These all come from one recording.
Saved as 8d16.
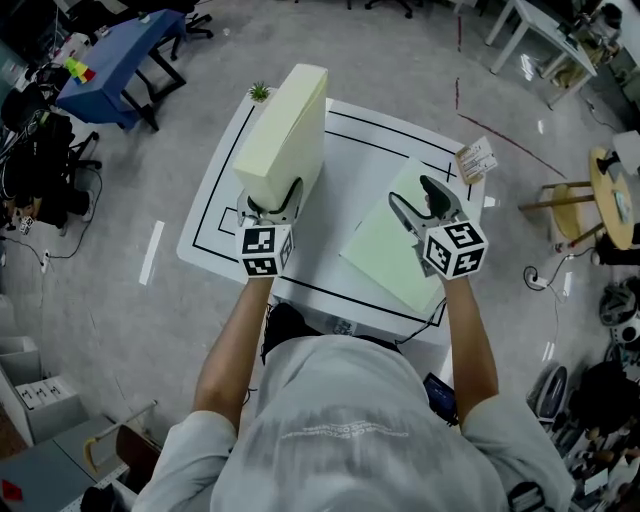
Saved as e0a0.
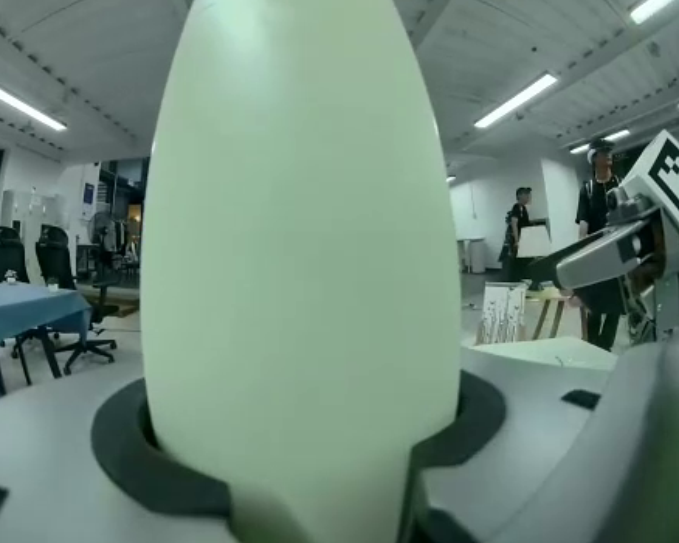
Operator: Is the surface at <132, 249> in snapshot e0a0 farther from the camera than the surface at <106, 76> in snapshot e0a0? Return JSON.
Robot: {"value": true}
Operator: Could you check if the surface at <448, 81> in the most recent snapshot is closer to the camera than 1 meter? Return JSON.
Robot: {"value": false}
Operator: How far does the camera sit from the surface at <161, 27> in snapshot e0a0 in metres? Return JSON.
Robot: {"value_m": 0.90}
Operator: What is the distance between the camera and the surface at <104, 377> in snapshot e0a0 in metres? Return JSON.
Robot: {"value_m": 1.23}
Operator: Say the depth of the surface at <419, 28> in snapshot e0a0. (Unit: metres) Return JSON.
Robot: {"value_m": 1.35}
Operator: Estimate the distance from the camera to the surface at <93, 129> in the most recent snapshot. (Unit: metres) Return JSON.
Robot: {"value_m": 1.88}
